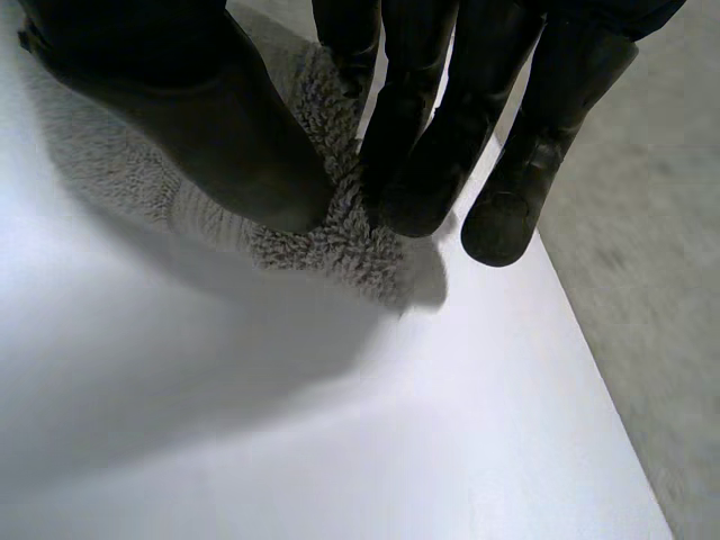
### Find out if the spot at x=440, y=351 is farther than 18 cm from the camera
Yep.

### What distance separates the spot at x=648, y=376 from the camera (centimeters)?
53.5 cm.

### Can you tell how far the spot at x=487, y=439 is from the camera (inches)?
Depth: 13.6 in.

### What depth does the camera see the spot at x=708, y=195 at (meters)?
It's 0.501 m away.

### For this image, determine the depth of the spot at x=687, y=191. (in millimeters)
Looks like 514 mm.

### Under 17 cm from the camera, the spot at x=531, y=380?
Nope.

